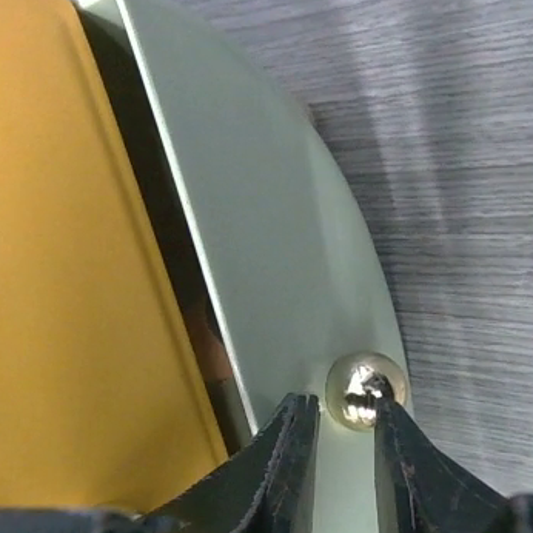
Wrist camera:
Input: Is the bin @ (x=281, y=238) left or right of the robot hand?
Output: Left.
Input: What's the approach-axis offset to the bin @ (x=281, y=238) from the fingertips? No need to be exact.
Output: 32mm.
